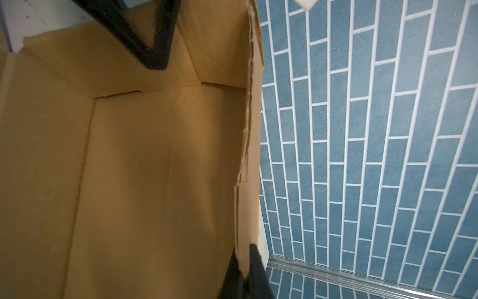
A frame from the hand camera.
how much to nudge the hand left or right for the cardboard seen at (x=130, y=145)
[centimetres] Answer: left by 10.3 centimetres
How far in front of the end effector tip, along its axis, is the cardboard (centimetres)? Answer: approx. 8.4 centimetres
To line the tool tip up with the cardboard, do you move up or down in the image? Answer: up
